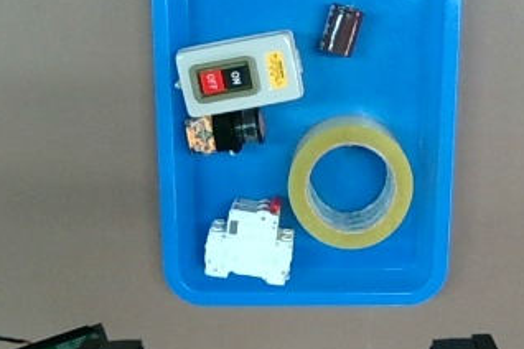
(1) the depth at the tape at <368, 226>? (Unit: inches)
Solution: About 22.7 inches.
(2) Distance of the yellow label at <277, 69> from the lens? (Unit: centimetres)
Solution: About 53.4 centimetres.
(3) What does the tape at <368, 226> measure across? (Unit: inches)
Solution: About 4.2 inches.
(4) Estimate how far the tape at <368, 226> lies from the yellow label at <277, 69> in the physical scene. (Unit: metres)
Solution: About 0.163 metres.
